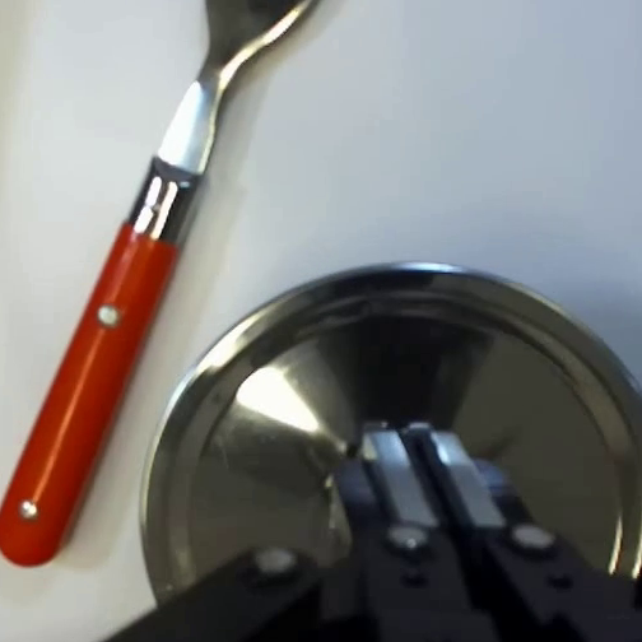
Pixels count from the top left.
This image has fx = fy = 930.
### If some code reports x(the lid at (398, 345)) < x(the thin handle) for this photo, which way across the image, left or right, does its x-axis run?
Left

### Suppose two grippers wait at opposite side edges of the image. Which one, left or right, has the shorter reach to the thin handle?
Left

